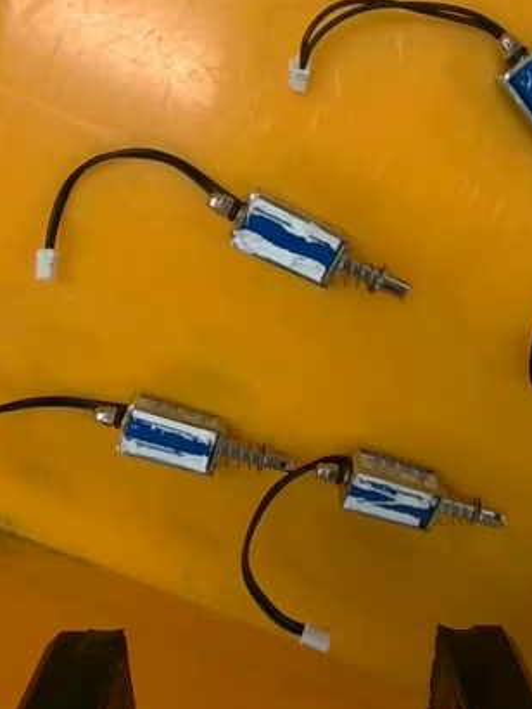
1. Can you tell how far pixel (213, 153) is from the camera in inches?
7.6in
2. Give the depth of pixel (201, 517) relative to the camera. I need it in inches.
8.9in
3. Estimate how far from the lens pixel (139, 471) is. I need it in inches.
8.8in
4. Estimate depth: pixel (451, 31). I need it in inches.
7.2in
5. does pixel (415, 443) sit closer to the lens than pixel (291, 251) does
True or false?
False
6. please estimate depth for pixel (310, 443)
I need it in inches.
8.6in
